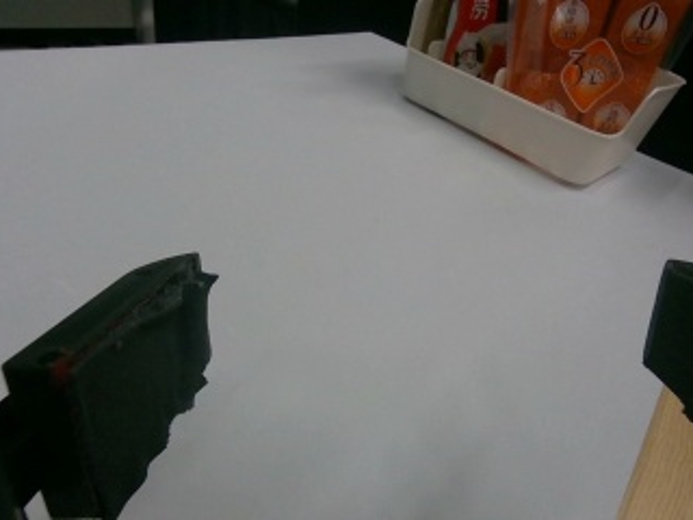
<question>quick q: the point at column 507, row 313 under 30 cm from the cam?</question>
<answer>Yes</answer>
<question>Which one's further back, the bin at column 529, row 107 or the point at column 566, row 451?</question>
<answer>The bin at column 529, row 107</answer>
<question>Compare the point at column 146, row 445 with the point at column 83, row 107: which one is closer to the camera?</question>
<answer>The point at column 146, row 445</answer>
<question>Which is the more distant of the point at column 546, row 375 and the point at column 310, row 248?</question>
<answer>The point at column 310, row 248</answer>
<question>Estimate the true distance between the point at column 546, row 375 and the point at column 546, row 27.</question>
<answer>29.0 cm</answer>
<question>I want to know how far the point at column 546, row 27 is from the camera.</question>
<answer>36.3 cm</answer>
